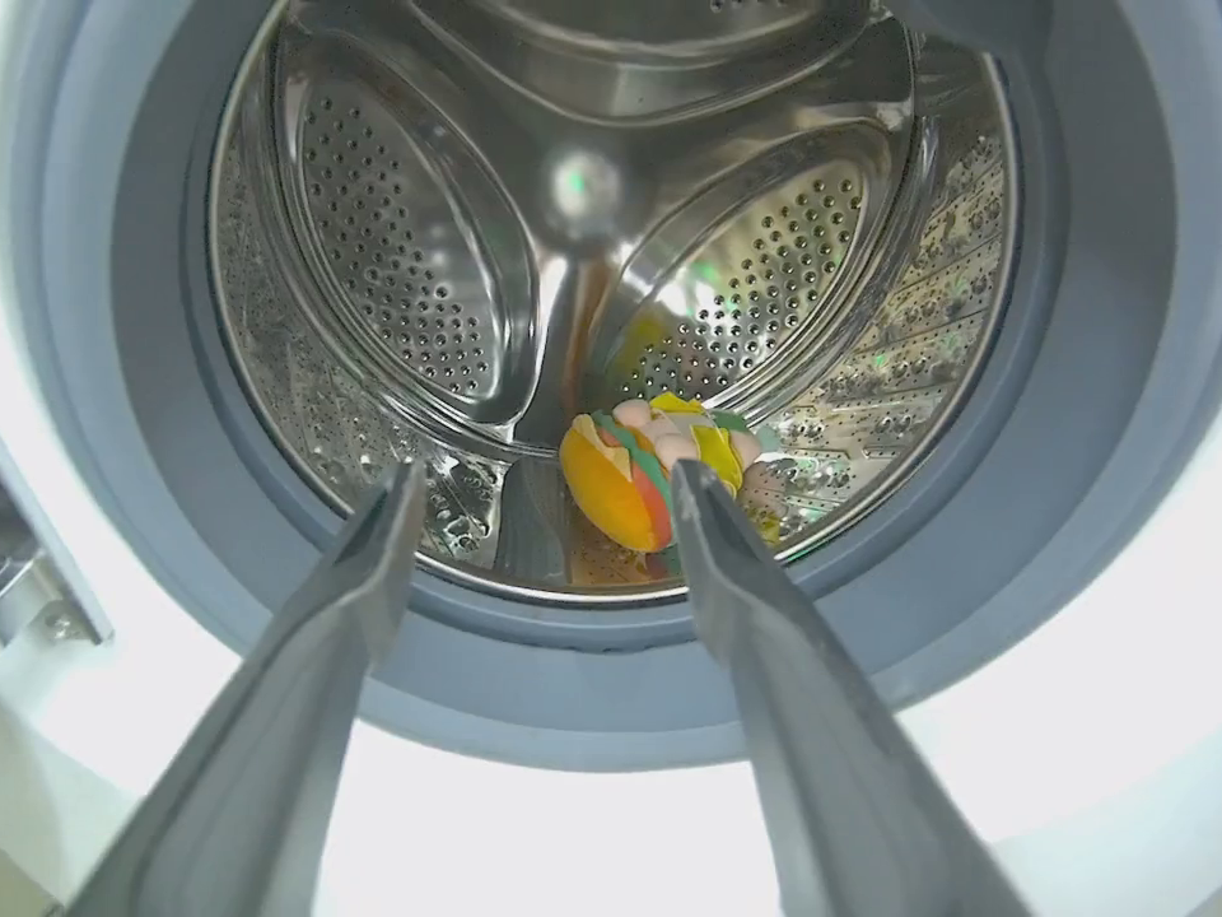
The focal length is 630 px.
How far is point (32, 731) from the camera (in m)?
0.24
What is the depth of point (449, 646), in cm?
28.8
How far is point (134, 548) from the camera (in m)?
0.21
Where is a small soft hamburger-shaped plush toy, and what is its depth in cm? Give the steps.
Pixel: (623, 447)
Opposite edges: (582, 511), (713, 411)
Size in pixels = sqrt((713 - 582)^2 + (511 - 411)^2) = 165 px
Real size: about 14.3 cm
Distance = focal length * real size / size in pixels = 630 * 14.3 / 165 = 54.6 cm
